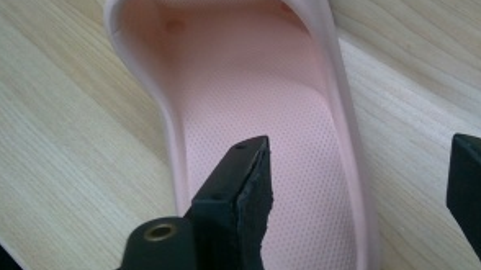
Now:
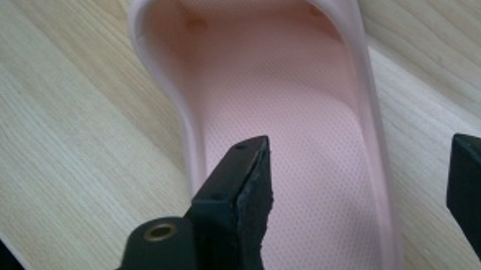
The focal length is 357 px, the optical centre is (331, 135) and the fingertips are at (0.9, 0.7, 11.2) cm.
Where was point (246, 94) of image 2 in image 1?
[223, 88]
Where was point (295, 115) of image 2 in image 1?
[270, 104]
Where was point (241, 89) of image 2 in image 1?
[219, 83]
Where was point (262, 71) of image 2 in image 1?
[238, 65]
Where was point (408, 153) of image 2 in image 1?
[380, 136]
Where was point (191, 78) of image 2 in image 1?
[170, 74]
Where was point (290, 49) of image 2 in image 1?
[264, 45]
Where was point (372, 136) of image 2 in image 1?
[342, 119]
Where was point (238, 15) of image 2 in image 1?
[214, 14]
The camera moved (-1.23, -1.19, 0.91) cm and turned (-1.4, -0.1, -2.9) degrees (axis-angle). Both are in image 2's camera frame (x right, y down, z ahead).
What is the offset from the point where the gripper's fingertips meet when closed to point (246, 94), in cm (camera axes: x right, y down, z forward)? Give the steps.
Match in image 1: (223, 88)
Lens distortion: small
Corrected for the turn = (223, 88) rotated by (1.4, 0.1, 2.9) degrees = (226, 74)
Disparity in x = 226 - 246 = -20 px
Pixels from centre = 226 - 331 = -105 px
Depth = (focal length * move right - pixels from centre * move ahead) / disparity = (357 * (-1.23) - (-105) * 0.91) / (-20) = (-439.11 - (-95.55)) / (-20) = -343.56 / (-20) = 17.2 cm
Right of the camera = (x - centre x) * depth / focal length = (246 - 331) * 17.2 / 357 = -4.1 cm
Down from the camera = (y - centre y) * depth / focal length = (94 - 135) * 17.2 / 357 = -2.0 cm
Offset = (right, down, depth) - fingertips = (-4.1, -2.0, 17.2) - (0.9, 0.7, 11.2) = (-5.0, -2.7, 6.0) cm
Between the fingers? no
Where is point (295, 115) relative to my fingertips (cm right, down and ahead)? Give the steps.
Match in image 1: (270, 104)
Lens distortion: small
Corrected for the turn = (270, 104) rotated by (1.4, 0.1, 2.9) degrees = (272, 92)
Disparity in x = 272 - 295 = -23 px
Pixels from centre = 272 - 331 = -59 px
Depth = (focal length * move right - pixels from centre * move ahead) / disparity = (357 * (-1.23) - (-59) * 0.91) / (-23) = (-439.11 - (-53.69)) / (-23) = -385.42 / (-23) = 16.8 cm
Right of the camera = (x - centre x) * depth / focal length = (295 - 331) * 16.8 / 357 = -1.7 cm
Down from the camera = (y - centre y) * depth / focal length = (115 - 135) * 16.8 / 357 = -0.9 cm
Offset = (right, down, depth) - fingertips = (-1.7, -0.9, 16.8) - (0.9, 0.7, 11.2) = (-2.6, -1.6, 5.6) cm
Between the fingers? no
